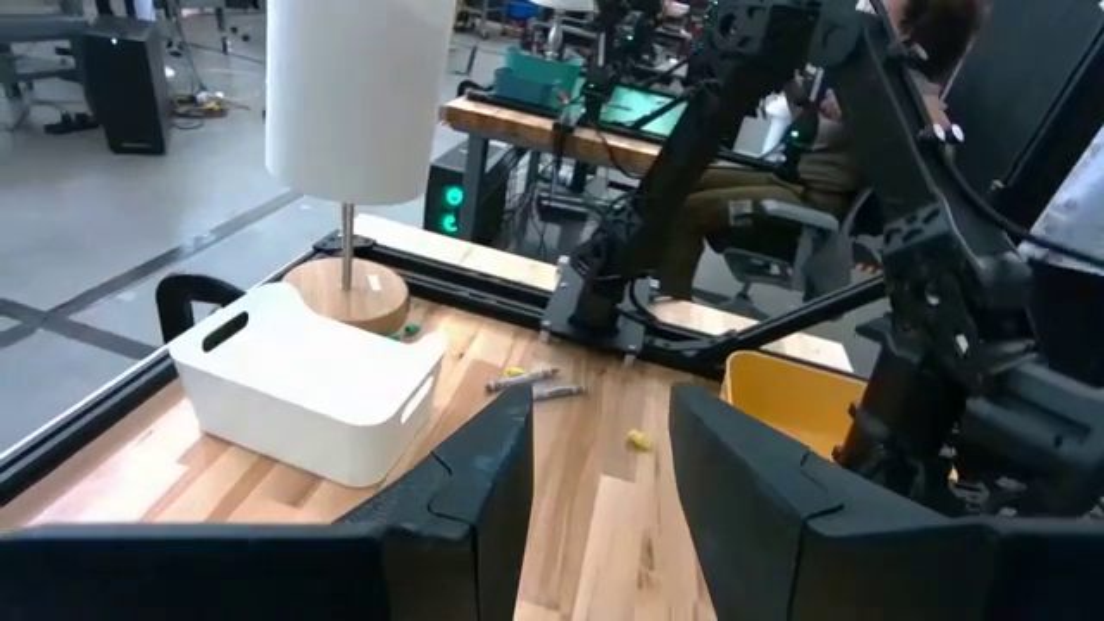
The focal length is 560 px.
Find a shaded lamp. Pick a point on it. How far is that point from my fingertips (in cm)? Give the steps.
Where the fingertips would meet: at (607, 412), depth: about 11.0 cm
Shaded lamp: at (357, 50), depth: about 45.9 cm
Forward = object depth - fingertip depth = 45.9 - 11.0 = 34.9 cm
Right of the fingertips: about -17.4 cm
Down from the fingertips: about -23.8 cm
Straight-line distance = sqrt(forward^2 + right^2 + down^2) = sqrt(34.9^2 + (-17.4)^2 + (-23.8)^2) = 45.7 cm
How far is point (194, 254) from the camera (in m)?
2.313
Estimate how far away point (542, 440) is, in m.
0.548
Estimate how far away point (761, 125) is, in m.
2.136
